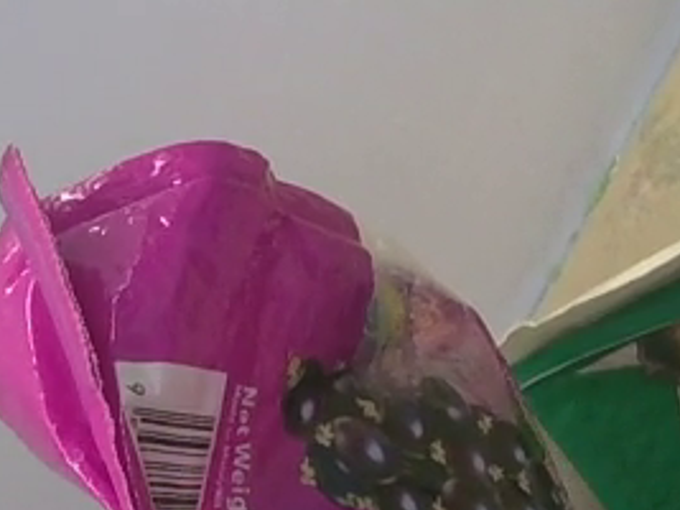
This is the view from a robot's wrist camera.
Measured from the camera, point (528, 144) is 69.5 cm away.
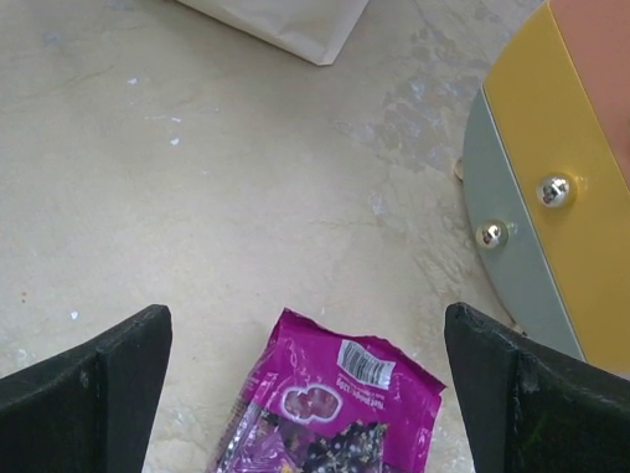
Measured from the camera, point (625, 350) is 27.8 cm away.
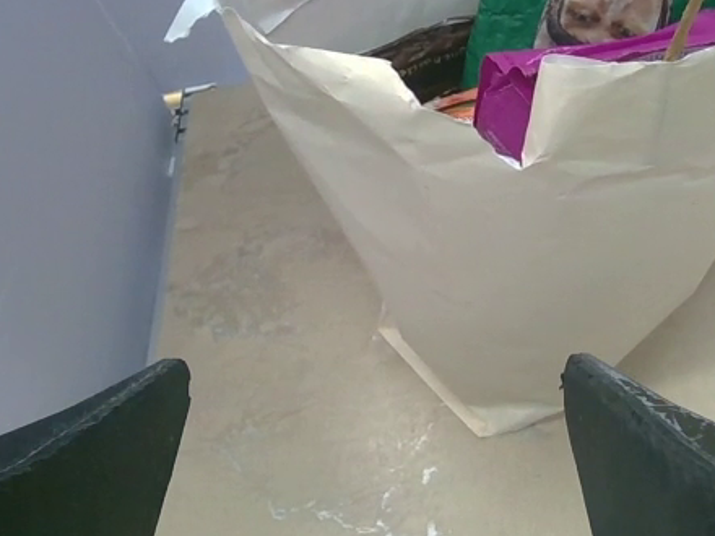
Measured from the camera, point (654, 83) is 20.0 cm away.
